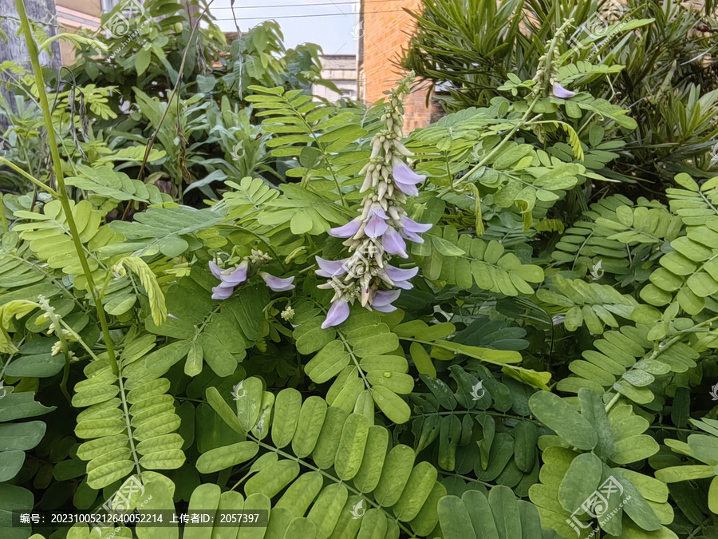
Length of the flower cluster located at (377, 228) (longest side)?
16.0 cm.
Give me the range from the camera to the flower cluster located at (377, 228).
32.5 cm.
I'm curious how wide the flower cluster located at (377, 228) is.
6.0 cm.
